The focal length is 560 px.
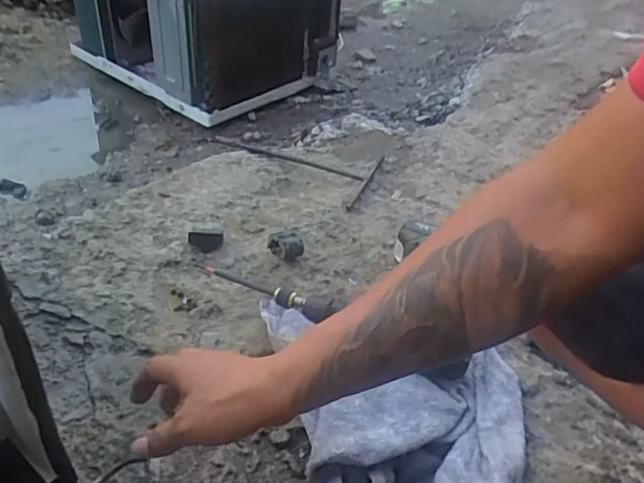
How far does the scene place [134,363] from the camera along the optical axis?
0.633 metres

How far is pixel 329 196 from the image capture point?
92.7 cm

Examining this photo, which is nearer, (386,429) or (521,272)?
(521,272)

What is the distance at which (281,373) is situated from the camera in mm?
397

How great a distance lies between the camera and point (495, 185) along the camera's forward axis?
366 mm

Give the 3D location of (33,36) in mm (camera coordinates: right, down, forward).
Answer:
(-930, -662, 1790)

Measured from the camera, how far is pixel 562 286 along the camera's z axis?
0.350m

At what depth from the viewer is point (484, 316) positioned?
36.0 centimetres

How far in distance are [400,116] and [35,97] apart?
102.9 centimetres

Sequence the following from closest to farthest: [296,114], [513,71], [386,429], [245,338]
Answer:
[386,429], [245,338], [513,71], [296,114]

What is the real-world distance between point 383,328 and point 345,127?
969 millimetres

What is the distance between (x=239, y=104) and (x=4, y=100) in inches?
26.21

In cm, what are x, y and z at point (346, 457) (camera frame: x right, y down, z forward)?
(2.3, 20.4, 52.6)

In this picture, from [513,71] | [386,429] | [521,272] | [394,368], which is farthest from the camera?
[513,71]

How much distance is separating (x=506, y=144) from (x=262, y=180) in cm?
50.2

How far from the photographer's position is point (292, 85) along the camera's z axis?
5.363 ft

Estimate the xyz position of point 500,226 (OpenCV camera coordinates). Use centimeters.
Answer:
(11.3, -1.0, 35.3)

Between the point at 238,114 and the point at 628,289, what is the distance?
122.3cm

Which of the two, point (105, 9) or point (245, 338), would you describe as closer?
point (245, 338)

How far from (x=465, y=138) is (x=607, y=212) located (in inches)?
32.36

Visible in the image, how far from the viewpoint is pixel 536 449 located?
59.2cm

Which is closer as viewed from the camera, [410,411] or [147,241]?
[410,411]

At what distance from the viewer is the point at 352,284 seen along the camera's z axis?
77.3 centimetres
